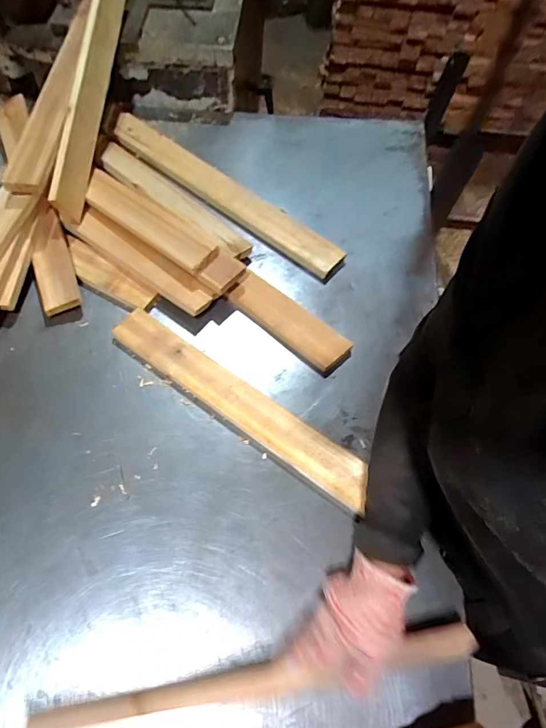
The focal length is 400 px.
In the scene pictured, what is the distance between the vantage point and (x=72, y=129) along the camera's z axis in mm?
704

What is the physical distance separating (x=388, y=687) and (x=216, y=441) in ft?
1.15

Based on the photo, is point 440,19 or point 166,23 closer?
point 166,23

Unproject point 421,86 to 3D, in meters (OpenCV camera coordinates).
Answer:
(0.544, -1.031, 1.836)

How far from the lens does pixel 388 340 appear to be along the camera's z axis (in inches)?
25.36

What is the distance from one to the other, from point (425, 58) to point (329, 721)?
6.737 ft

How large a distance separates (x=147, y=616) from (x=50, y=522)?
0.17 meters

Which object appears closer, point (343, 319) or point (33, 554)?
point (33, 554)

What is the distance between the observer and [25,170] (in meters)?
0.71

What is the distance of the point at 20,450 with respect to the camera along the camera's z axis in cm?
50.4

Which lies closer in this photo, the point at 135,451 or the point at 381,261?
the point at 135,451

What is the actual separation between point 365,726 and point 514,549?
351 mm

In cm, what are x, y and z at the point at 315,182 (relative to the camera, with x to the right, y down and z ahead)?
(6.9, -32.4, 83.5)

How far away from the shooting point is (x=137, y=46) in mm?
842

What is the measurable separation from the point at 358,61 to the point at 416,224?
1.31 m

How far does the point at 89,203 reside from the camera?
722mm

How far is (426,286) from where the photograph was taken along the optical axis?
2.317 ft

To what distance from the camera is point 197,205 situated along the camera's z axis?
75.0 cm

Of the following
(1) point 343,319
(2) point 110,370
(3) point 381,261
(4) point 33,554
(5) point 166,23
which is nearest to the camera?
(4) point 33,554

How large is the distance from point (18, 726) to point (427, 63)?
219.6 centimetres

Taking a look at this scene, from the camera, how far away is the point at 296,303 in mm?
669

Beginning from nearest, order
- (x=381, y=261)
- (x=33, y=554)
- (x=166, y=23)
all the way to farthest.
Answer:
(x=33, y=554) → (x=381, y=261) → (x=166, y=23)

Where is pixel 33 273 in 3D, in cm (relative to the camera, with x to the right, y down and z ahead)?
(-39.1, -14.1, 63.9)
